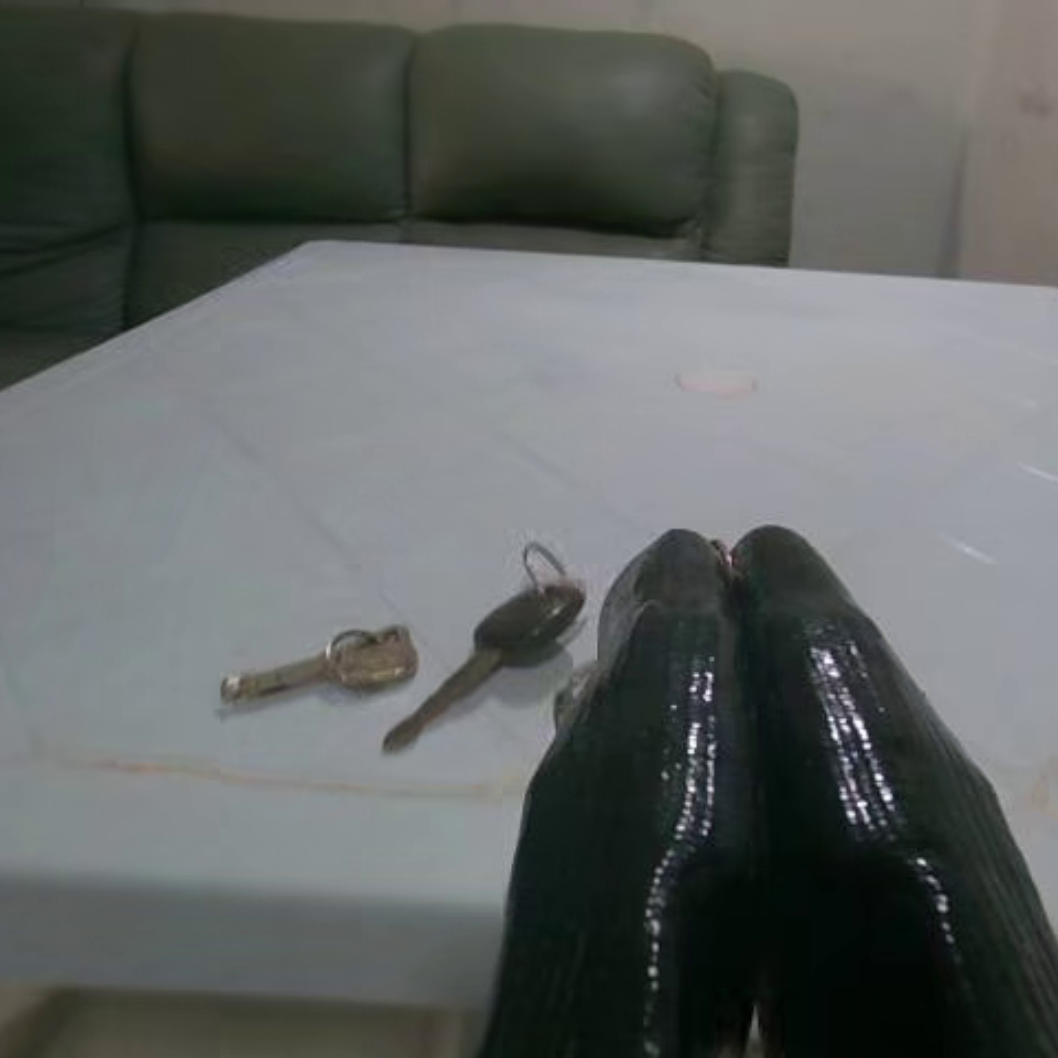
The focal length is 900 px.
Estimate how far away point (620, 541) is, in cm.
36.7
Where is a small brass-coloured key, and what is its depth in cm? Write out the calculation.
Pixel: (358, 660)
Edges: (221, 683), (415, 651)
Size in pixels = sqrt((415 - 221)**2 + (683 - 651)**2) = 197 px
Physical size ~ 5.7 cm
Depth = focal length * physical size / size in pixels = 900 * 5.7 / 197 = 26.0 cm
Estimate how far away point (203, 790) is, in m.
0.234
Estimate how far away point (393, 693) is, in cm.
27.3
